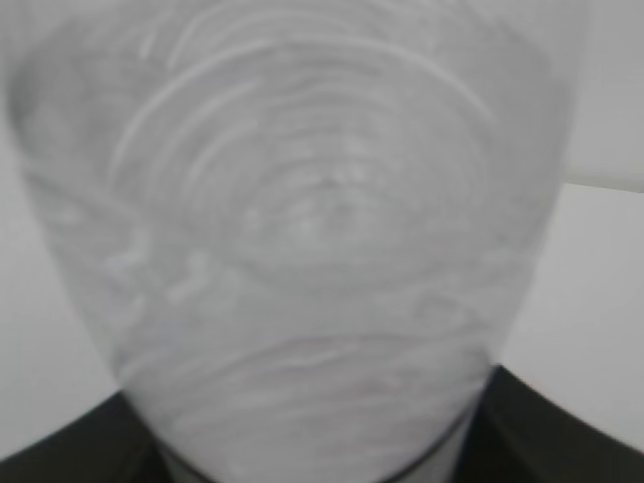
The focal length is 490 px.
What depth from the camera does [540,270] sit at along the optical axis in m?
0.312

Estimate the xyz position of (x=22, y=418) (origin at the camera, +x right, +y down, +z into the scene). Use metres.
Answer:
(-0.138, 0.089, 0.227)

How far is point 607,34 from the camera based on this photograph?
1.101ft

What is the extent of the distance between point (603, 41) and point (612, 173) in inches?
4.37

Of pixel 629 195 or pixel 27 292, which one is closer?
pixel 27 292

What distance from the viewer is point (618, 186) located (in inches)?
15.93

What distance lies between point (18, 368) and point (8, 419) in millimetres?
28

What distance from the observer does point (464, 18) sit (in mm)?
338

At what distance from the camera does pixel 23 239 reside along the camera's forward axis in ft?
1.041

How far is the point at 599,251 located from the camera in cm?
32.6

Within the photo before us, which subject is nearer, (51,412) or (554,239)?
(51,412)

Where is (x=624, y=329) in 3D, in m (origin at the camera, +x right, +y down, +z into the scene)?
(0.167, 0.059, 0.277)

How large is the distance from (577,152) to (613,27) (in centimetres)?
9.7

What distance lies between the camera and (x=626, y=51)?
340mm

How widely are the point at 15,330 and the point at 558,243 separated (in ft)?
1.083

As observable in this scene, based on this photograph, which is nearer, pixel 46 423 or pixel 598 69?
pixel 46 423

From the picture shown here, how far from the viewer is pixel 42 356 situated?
0.252m
